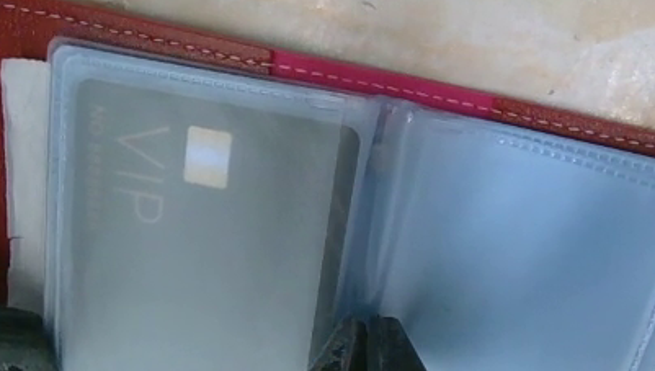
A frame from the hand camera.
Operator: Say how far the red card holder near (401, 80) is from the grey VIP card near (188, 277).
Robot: 0.061 m
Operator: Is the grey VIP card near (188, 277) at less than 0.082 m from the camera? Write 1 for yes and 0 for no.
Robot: 0
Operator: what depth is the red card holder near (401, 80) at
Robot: 0.139 m
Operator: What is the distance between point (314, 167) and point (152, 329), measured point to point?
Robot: 0.051 m
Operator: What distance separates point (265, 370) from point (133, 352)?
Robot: 0.030 m
